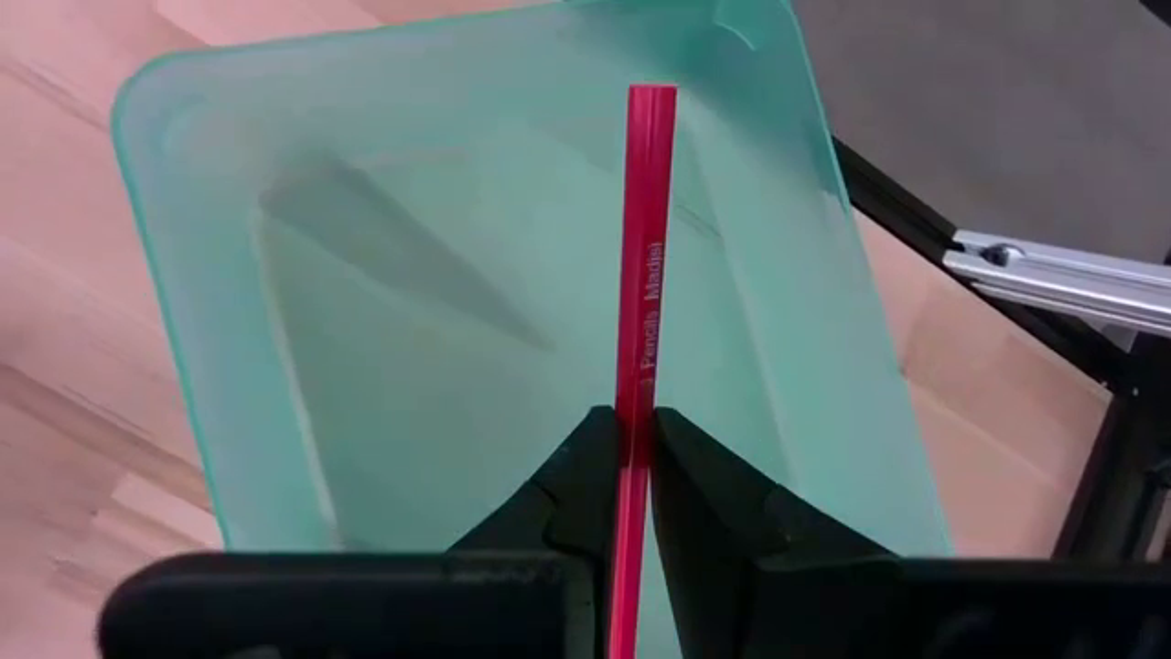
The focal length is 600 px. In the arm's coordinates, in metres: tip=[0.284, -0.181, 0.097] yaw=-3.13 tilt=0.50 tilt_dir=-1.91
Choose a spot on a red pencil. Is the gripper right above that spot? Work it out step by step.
Red pencil: at (652, 97)
Going straight down, the gripper lands at: (561, 423)
Offset right in the image ≈ -0.005 m (measured in the arm's xy plane; from this camera angle, the point appears right of the landing spot)
Offset up in the image ≈ 0.051 m
Image right, in the arm's axes = (cos(yaw), sin(yaw)) = (cos(-3.13), sin(-3.13)) = (-1.000, -0.012)
Image up, in the arm's axes = (-sin(yaw), cos(yaw)) = (0.012, -1.000)
Move = offset right × image right + offset up × image up = -0.005 × (-1.000, -0.012) + 0.051 × (0.012, -1.000) = (0.006, -0.051) m
Goal = tip + move = (0.284, -0.181) + (0.006, -0.051) = (0.290, -0.232) m
Length of the move = √(0.006² + (-0.051)²) = 0.051 m
Lined up (within 0.02 m)? 0.051 ≥ 0.02, so no
